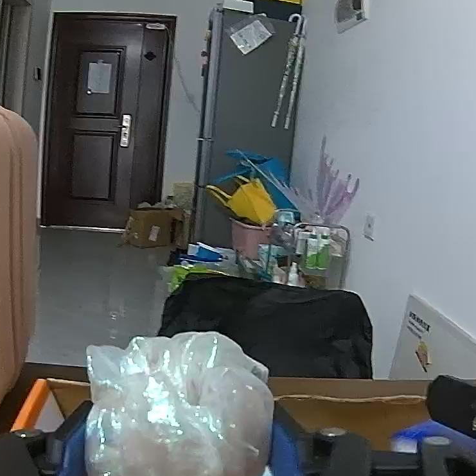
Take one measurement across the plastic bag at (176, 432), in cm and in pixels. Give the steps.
Real span ≈ 4.7 cm
Edges: (86, 432), (270, 432)
Apparent span = 270 - 86 = 184 px
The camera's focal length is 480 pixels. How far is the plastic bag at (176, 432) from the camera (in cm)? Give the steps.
Depth = focal length * real span / apparent span = 480 * 4.7 / 184 = 12.3 cm
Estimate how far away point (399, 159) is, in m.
1.442
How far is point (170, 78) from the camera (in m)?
4.122
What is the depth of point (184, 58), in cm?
404.7
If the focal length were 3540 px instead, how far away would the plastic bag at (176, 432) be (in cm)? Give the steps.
Depth = focal length * real span / apparent span = 3540 * 4.7 / 184 = 90.4 cm
